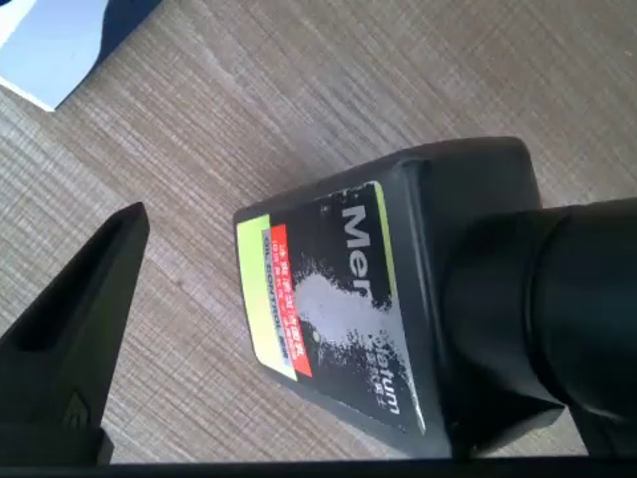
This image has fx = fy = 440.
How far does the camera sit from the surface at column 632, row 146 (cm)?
19.9 cm

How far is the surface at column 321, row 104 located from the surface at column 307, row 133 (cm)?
1.3 cm

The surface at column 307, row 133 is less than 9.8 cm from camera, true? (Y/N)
N

